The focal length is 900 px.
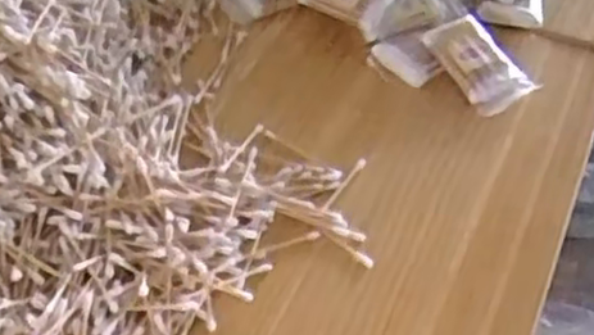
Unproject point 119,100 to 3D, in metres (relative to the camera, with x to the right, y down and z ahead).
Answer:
(-0.137, -0.052, 0.701)

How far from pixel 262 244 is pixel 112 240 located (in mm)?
106

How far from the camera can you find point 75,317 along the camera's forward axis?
0.575 metres

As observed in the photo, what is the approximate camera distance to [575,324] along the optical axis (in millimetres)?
1116

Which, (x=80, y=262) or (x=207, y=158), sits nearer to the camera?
(x=80, y=262)

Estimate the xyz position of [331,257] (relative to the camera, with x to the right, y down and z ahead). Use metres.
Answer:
(0.026, 0.065, 0.660)

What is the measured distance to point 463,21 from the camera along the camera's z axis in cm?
82.4

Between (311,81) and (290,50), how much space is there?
4.0 cm

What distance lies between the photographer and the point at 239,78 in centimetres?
80.1

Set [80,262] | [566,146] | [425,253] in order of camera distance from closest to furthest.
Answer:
[80,262] → [425,253] → [566,146]

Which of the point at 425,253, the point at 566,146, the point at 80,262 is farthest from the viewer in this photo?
the point at 566,146

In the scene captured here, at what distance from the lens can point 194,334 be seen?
0.600 m

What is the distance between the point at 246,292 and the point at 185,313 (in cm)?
4.7

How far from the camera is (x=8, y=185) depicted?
0.598 meters

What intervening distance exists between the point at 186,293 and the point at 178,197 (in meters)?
0.073

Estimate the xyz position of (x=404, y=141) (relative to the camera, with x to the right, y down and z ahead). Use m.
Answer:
(0.092, -0.022, 0.766)

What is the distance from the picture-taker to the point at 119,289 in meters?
0.593

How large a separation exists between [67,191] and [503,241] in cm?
32.8

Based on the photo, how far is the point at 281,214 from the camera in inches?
26.29

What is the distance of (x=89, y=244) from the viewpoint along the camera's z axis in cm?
61.3

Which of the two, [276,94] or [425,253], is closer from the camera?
[425,253]

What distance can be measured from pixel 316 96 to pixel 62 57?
227mm
